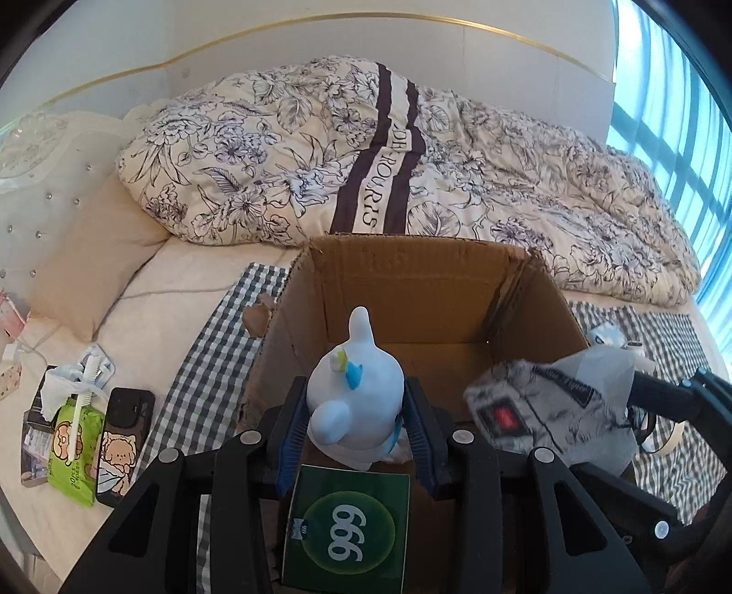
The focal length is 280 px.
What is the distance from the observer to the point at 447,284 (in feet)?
0.87

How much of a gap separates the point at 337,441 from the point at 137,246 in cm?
63.5

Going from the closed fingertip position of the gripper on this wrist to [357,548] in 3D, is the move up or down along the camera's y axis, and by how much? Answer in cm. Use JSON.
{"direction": "down", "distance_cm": 11.2}

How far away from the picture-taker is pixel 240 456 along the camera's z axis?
6.7 centimetres

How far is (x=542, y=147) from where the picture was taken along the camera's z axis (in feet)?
1.72

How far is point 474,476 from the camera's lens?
0.06m

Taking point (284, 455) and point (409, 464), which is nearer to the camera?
point (284, 455)

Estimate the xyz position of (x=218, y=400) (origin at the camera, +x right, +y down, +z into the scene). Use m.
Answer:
(-0.155, 0.099, 0.284)

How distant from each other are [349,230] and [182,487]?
41.6 centimetres

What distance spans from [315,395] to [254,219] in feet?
1.40

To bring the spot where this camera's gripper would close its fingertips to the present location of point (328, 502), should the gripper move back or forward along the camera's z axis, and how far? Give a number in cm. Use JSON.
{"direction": "forward", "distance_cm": 2.2}

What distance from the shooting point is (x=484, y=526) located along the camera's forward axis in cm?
4.3

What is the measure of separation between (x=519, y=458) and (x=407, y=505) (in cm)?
11.8

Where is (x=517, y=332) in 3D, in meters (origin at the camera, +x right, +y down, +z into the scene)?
(0.168, 0.020, 0.257)

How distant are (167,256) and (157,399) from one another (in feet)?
1.14

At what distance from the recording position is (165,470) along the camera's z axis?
0.183ft

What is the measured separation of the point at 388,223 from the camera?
1.419 ft

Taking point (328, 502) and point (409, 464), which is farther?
point (409, 464)

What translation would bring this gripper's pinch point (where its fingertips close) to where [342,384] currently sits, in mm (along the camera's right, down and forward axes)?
(-4, -11, -40)

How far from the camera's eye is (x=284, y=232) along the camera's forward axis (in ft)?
1.46

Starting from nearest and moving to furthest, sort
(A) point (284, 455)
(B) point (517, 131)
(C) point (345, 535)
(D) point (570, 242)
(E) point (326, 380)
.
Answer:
(A) point (284, 455), (E) point (326, 380), (C) point (345, 535), (D) point (570, 242), (B) point (517, 131)

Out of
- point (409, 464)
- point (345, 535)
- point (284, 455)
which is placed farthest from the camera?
point (409, 464)

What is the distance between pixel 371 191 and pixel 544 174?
480 millimetres

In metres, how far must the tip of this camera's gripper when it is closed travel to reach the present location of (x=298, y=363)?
0.10

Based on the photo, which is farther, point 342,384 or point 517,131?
point 517,131

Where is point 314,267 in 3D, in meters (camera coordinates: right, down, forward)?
(-0.036, -0.041, 0.246)

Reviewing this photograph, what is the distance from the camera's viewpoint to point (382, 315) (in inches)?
11.86
